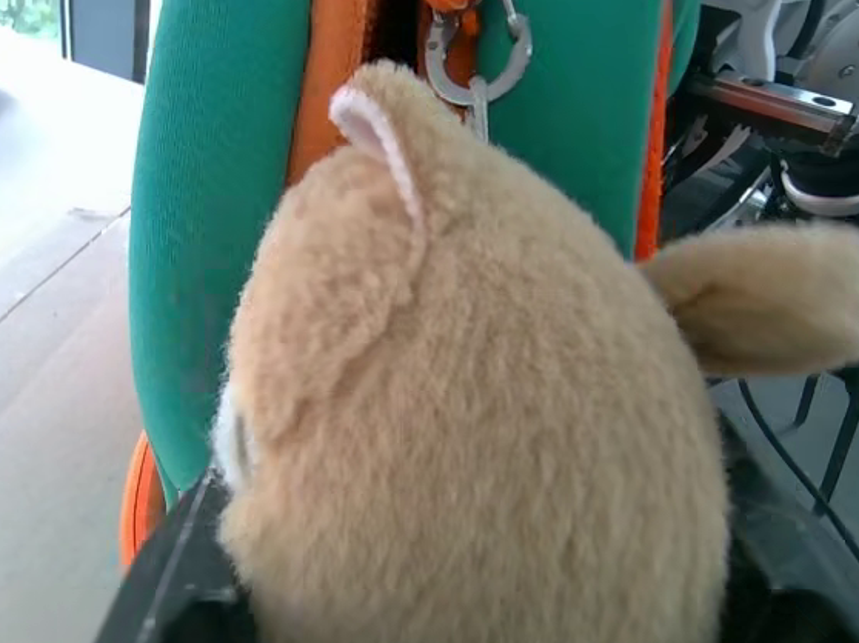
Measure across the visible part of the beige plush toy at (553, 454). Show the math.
Actual size ≈ 5.4 cm
Edges: (232, 339), (729, 517)
Size in pixels = √((729 - 232)² + (517 - 339)²) = 528 px
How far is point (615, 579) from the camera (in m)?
0.056
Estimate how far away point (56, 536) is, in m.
0.238
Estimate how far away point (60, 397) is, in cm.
29.1
